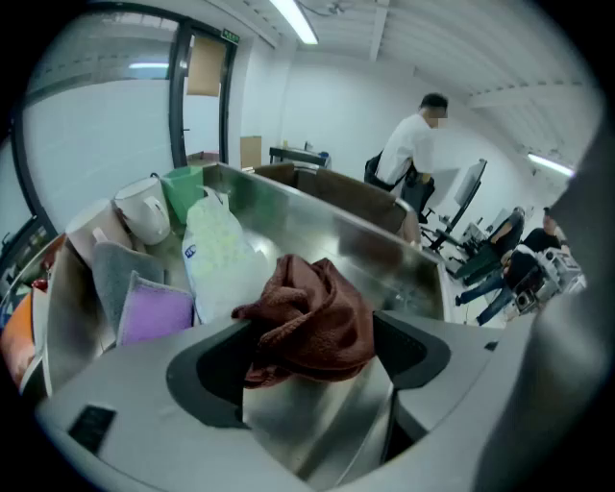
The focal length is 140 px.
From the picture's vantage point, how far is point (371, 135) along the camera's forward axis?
211.9 centimetres

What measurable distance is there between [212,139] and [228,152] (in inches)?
15.12

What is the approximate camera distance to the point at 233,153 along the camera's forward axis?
213.9 centimetres

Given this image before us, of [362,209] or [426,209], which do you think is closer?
[362,209]

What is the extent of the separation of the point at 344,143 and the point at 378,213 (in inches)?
103.13

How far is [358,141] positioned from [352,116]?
46.8cm

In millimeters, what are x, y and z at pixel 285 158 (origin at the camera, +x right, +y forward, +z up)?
(-434, 2394, 1583)

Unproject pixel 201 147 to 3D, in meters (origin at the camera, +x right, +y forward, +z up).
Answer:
(-1.650, 1.650, 1.483)

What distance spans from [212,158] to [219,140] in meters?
0.319

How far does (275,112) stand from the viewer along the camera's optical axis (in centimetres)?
213.3

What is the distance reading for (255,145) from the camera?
235.5cm

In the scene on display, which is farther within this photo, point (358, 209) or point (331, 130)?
point (331, 130)

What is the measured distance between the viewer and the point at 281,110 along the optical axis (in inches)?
84.90

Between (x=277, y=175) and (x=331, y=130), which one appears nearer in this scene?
(x=277, y=175)

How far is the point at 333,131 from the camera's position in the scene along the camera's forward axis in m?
2.236

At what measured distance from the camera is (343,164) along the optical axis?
258.8 cm

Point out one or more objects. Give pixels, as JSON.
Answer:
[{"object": "green cup", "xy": [184, 193]}, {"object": "white plastic packet", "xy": [222, 255]}, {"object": "crumpled brown cloth", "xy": [312, 318]}]

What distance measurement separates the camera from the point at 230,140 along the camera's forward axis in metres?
2.000
